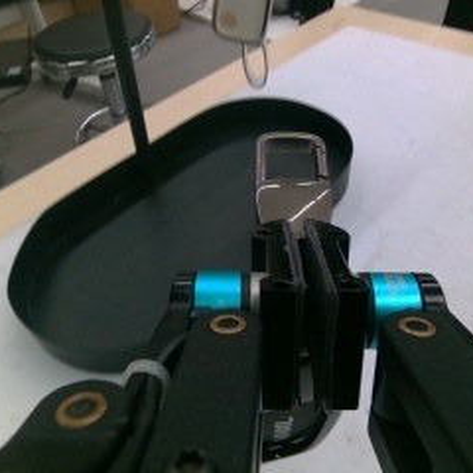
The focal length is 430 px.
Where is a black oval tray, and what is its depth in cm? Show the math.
Location: (160, 221)
Edges: (31, 331), (314, 110)
Span in the image = sqrt((314 - 31)**2 + (331 - 110)**2) = 359 px
True span ~ 29.6 cm
Depth = focal length * true span / span in the image = 430 * 29.6 / 359 = 35.5 cm
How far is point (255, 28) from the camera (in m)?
0.308
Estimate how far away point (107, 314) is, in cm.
28.3
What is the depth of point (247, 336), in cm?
6.8
